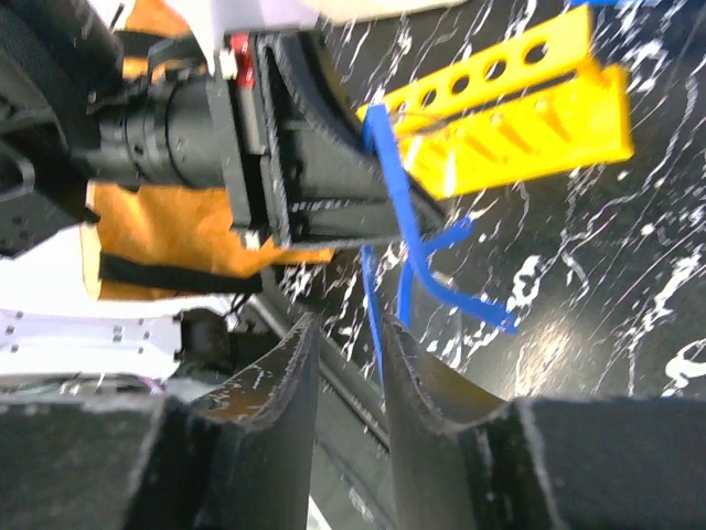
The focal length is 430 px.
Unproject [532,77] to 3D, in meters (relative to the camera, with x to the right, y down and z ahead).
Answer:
(0.127, -0.139, 0.310)

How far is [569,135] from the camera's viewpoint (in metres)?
0.341

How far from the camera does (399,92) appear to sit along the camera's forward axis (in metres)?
0.401

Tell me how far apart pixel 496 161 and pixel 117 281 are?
41.0cm

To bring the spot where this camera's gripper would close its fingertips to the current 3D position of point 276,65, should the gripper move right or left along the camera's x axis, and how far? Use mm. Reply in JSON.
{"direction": "left", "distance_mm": 33}

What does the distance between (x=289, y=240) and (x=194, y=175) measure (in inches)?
2.34

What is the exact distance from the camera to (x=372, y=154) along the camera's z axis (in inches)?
7.95

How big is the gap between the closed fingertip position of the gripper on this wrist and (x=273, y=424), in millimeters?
88

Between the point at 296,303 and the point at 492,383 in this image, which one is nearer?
the point at 492,383

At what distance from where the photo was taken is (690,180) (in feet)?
1.006

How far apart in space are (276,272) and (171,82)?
450 millimetres

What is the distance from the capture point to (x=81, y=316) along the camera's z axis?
0.448 m

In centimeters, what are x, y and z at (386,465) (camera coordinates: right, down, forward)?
(3.0, 20.2, 44.6)

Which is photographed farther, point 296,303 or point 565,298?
point 296,303

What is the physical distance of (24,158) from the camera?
208 millimetres

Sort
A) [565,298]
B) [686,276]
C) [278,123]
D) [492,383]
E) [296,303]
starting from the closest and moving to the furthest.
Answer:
[278,123] → [686,276] → [565,298] → [492,383] → [296,303]

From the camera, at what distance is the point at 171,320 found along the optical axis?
499mm

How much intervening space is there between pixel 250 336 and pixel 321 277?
127mm

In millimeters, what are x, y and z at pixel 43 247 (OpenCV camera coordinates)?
(-486, -34, 661)

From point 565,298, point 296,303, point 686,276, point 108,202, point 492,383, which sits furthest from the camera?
point 296,303

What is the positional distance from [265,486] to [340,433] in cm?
46.4

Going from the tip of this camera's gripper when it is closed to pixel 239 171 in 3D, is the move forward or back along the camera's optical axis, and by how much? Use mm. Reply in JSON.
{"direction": "forward", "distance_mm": 50}

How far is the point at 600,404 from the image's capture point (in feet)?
0.113

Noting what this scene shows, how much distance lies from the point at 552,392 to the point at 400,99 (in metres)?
0.288

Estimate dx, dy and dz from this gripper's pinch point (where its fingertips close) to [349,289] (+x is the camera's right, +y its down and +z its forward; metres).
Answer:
(-0.008, 0.005, 0.384)

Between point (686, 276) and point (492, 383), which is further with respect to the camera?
point (492, 383)

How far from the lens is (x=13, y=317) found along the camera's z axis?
15.98 inches
